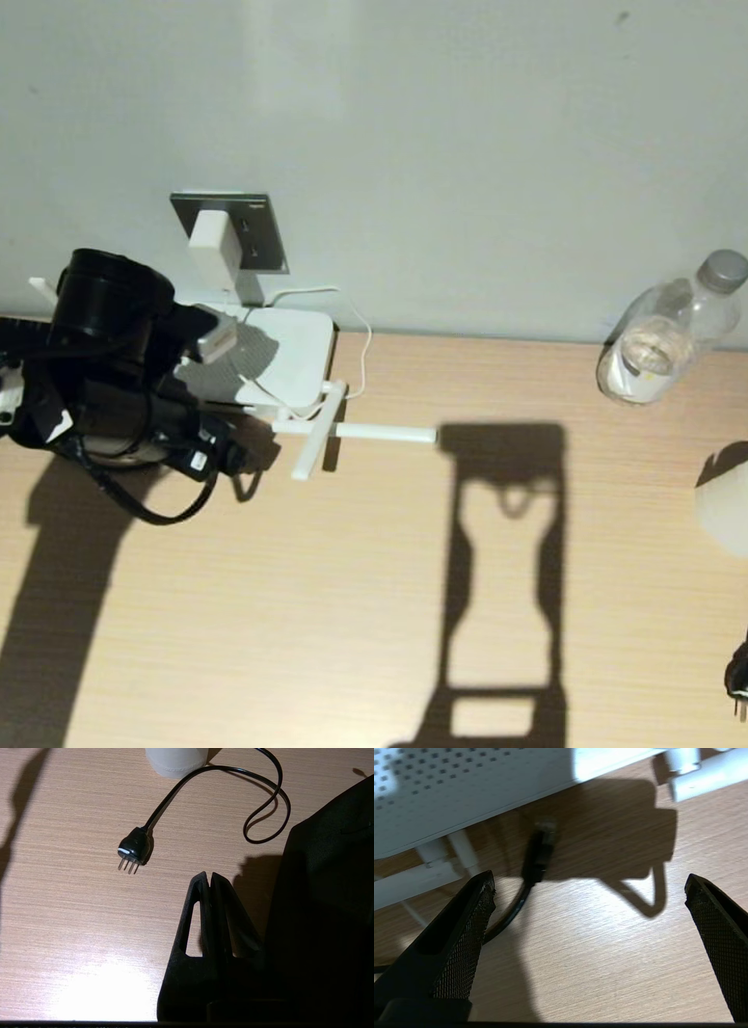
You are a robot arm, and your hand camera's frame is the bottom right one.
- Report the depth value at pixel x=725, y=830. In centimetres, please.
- roughly 14.1 cm
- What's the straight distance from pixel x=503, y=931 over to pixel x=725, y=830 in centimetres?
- roughly 15.1 cm
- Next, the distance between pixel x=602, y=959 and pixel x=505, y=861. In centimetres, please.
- roughly 9.5 cm
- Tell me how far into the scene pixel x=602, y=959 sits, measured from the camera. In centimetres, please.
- roughly 17.8 cm
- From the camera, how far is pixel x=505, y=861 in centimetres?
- roughly 15.6 cm
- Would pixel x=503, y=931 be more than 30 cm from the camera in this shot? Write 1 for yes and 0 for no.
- 0
